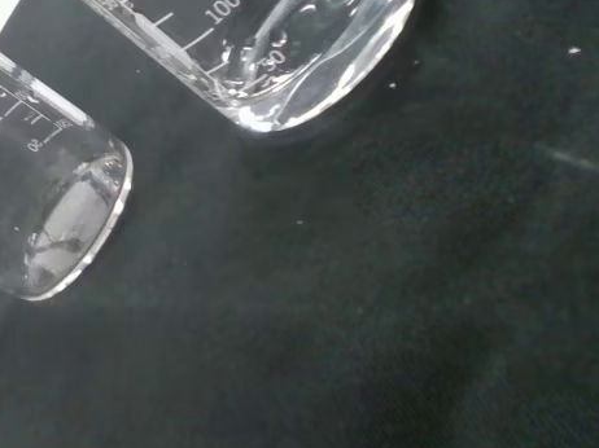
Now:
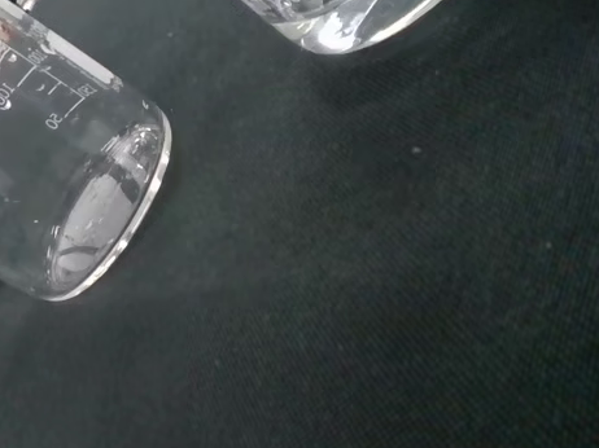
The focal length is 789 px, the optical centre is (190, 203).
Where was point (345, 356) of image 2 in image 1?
[237, 371]
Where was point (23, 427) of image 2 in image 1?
[2, 404]
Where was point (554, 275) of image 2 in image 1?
[364, 330]
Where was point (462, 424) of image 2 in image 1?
[299, 424]
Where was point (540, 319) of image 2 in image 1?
[351, 359]
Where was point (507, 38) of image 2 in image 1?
[366, 148]
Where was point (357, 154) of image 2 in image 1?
[263, 217]
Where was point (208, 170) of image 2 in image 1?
[158, 206]
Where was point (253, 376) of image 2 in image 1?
[177, 379]
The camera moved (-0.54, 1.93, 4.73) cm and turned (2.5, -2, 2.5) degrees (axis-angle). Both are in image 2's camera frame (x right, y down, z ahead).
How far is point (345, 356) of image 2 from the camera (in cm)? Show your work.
In image 1: (237, 371)
Lens distortion: small
With the camera's turn undone = (237, 371) rotated by (-2.5, 2, -2.5) degrees = (273, 405)
Parallax in x = 273 - 345 = -72 px
Pixels from centre = 273 - 190 = 83 px
Depth = (focal length · move right - pixels from centre · move ahead) / parallax = (789 · (-0.54) - 83 · 4.73) / (-72) = (-426.06 - 392.59) / (-72) = -818.65 / (-72) = 11.4 cm
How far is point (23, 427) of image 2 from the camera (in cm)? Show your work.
In image 1: (2, 404)
Lens distortion: small
With the camera's turn undone = (2, 404) rotated by (-2.5, 2, -2.5) degrees = (38, 447)
Parallax in y = 447 - 427 = 20 px
Pixels from centre = 447 - 203 = 244 px
Depth = (focal length · move down - pixels from centre · move ahead) / parallax = (789 · 1.93 - 244 · 4.73) / 20 = (1522.77 - 1154.12) / 20 = 368.65 / 20 = 18.4 cm
